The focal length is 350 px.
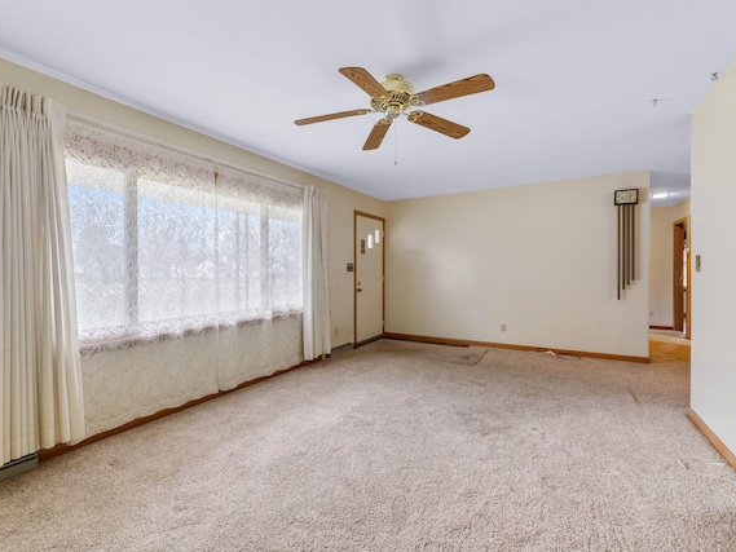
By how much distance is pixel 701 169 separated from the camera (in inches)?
108

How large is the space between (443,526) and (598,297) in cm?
435

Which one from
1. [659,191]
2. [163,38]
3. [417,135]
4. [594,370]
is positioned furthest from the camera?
[659,191]

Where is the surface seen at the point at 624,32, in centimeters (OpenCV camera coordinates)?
(136, -130, 194)

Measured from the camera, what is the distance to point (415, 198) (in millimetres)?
6152

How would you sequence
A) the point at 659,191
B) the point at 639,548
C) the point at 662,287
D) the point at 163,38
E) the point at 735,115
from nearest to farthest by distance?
the point at 639,548, the point at 163,38, the point at 735,115, the point at 659,191, the point at 662,287

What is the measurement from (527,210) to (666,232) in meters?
3.46

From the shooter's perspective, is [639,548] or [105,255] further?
[105,255]

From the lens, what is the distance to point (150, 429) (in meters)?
2.61

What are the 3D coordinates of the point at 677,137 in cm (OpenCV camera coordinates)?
(292, -131, 346)

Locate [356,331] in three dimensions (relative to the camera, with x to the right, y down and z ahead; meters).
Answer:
(-0.20, 0.88, 5.54)

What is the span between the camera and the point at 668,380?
389 centimetres

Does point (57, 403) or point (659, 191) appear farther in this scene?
point (659, 191)

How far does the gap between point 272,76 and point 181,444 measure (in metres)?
2.59

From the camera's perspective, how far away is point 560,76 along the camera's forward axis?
7.73 feet

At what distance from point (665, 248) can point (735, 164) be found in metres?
5.59

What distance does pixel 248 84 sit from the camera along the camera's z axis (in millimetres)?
2379

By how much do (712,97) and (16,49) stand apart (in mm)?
4478

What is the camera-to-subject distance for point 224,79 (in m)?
2.31

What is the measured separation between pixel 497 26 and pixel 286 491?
8.94 feet

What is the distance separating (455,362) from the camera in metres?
4.62

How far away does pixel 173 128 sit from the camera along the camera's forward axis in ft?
9.60

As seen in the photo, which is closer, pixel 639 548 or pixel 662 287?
pixel 639 548
